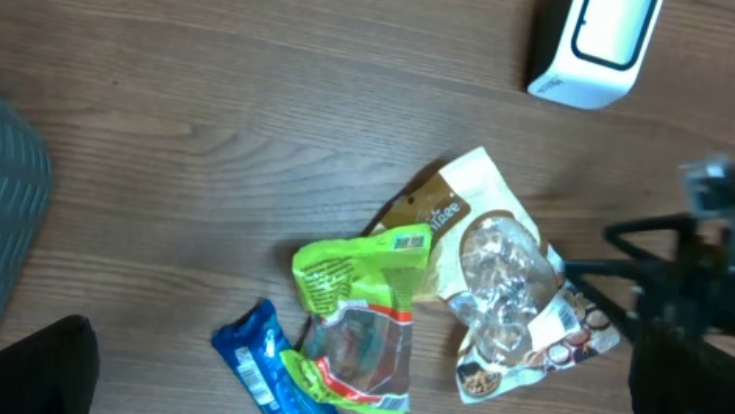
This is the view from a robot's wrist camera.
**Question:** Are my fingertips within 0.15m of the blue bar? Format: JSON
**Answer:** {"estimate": false}

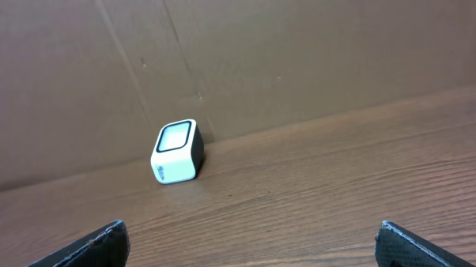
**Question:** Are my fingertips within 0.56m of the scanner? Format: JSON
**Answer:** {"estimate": true}

